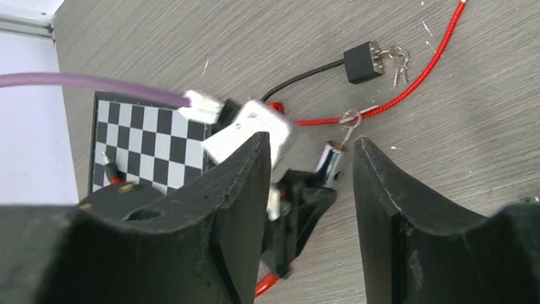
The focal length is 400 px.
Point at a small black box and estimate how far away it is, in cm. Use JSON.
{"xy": [363, 66], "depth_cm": 37.7}
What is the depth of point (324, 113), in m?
0.42
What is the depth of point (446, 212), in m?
0.08
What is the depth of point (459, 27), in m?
0.34
